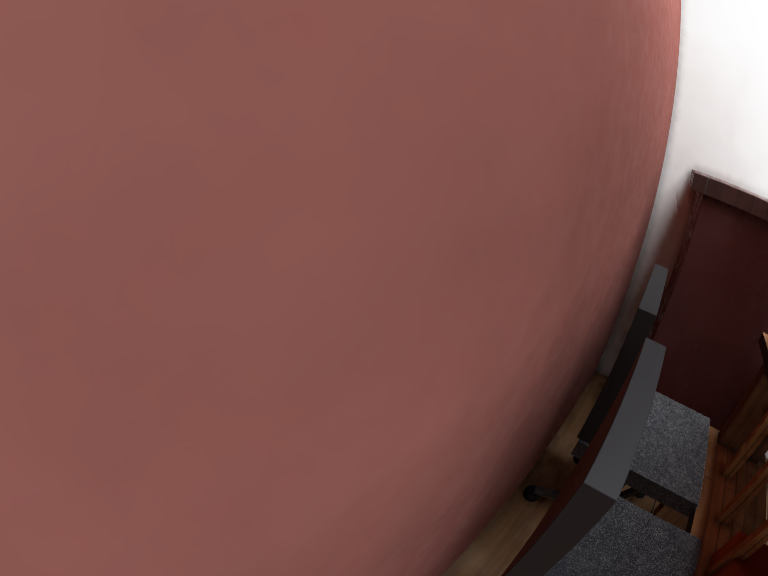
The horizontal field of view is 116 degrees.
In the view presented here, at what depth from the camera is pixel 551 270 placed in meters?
0.39

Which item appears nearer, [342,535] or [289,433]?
[289,433]

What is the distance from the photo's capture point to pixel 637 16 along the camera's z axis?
0.39 metres

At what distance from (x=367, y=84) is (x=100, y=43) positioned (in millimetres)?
93

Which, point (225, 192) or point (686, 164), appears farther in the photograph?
point (686, 164)

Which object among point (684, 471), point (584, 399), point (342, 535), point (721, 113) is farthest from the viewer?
point (584, 399)

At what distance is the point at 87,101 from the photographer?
0.07 m

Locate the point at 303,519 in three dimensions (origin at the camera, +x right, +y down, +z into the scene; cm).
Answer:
(-5.2, 15.0, 21.0)

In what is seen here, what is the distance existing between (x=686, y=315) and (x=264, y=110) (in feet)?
4.91

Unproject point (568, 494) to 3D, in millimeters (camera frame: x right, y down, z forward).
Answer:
(265, 297, 443)

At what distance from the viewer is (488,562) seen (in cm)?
102.5

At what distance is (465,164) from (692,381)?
1.51m

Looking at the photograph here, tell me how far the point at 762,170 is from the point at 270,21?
80.31 inches

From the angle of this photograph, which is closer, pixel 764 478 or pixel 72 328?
pixel 72 328

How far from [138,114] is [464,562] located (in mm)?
1405

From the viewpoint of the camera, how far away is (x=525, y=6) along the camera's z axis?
177mm

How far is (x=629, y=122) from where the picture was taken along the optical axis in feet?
1.63

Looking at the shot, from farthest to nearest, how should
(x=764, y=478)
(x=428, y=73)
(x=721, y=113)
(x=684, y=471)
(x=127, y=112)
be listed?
1. (x=721, y=113)
2. (x=684, y=471)
3. (x=764, y=478)
4. (x=428, y=73)
5. (x=127, y=112)

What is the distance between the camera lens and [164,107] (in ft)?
0.27

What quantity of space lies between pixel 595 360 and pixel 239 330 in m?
1.83

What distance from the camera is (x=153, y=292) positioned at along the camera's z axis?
0.324 ft

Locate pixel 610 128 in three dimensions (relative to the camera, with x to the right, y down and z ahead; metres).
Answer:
(0.296, -0.209, 0.404)

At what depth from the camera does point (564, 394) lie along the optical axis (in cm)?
103.0
